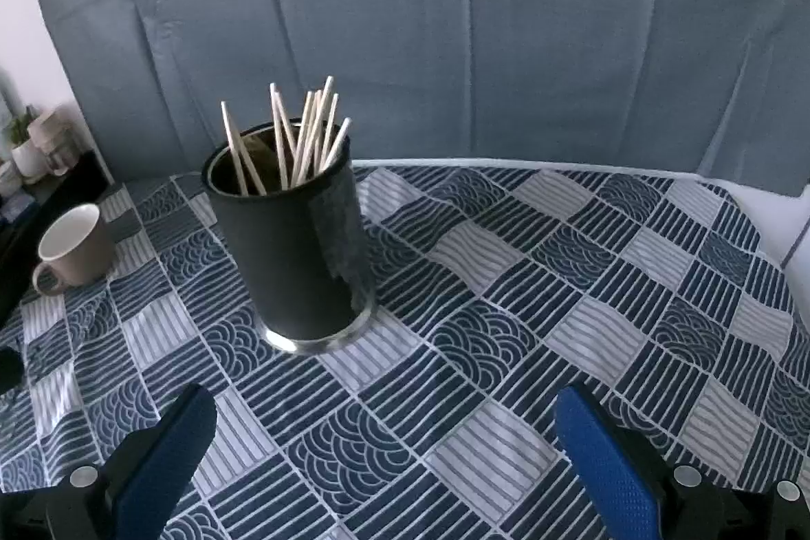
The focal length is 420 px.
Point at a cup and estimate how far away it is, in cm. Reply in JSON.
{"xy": [77, 247], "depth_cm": 40.1}
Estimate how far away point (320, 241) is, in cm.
28.8
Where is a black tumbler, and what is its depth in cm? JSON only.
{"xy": [298, 247], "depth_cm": 28.3}
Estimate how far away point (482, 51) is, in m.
0.415
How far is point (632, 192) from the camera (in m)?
0.461
